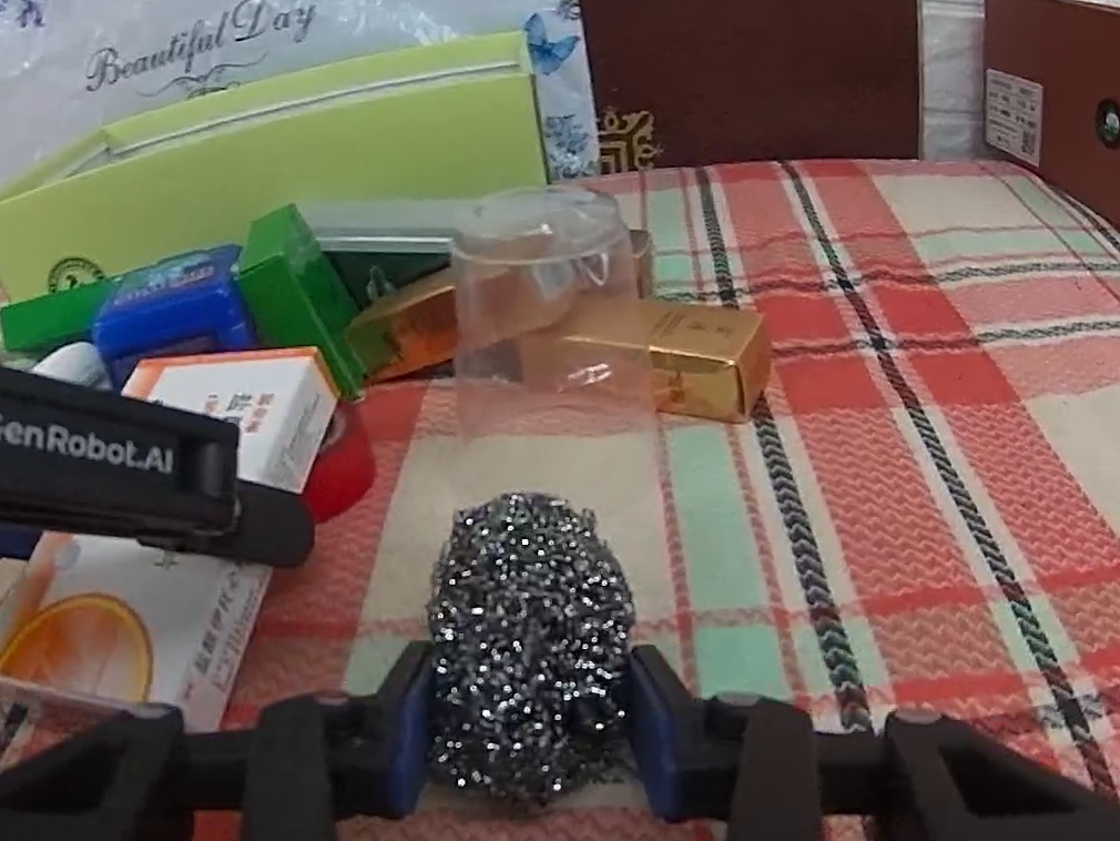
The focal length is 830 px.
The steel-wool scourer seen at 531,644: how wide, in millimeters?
32 millimeters or so.
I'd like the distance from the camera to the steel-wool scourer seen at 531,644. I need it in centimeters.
Roughly 13.3 centimeters.
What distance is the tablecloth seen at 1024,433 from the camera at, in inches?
I'd say 8.9 inches.
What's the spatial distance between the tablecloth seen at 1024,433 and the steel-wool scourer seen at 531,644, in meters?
Roughly 0.185 meters.
